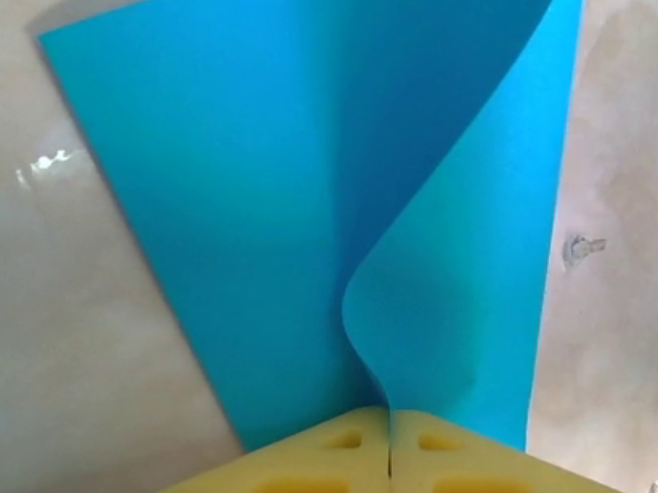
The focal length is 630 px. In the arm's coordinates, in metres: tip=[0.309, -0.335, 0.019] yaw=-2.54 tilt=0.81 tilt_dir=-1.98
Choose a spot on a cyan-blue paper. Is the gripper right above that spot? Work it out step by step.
Cyan-blue paper: at (323, 130)
Going straight down, the gripper lands at: (373, 431)
Error right in the image ≈ -0.013 m
Error up in the image ≈ 0.045 m
Image right, in the arm's axes = (cos(yaw), sin(yaw)) = (cos(-2.54), sin(-2.54)) = (-0.824, -0.566)
Image up, in the arm's axes = (-sin(yaw), cos(yaw)) = (0.566, -0.824)
Move = error right × image right + error up × image up = -0.013 × (-0.824, -0.566) + 0.045 × (0.566, -0.824) = (0.036, -0.030) m
New position = tip + move = (0.309, -0.335) + (0.036, -0.030) = (0.345, -0.365) m
Length of the move = √(0.036² + (-0.030)²) = 0.047 m
Lined up (within 0.02 m)? 0.047 ≥ 0.02, so no
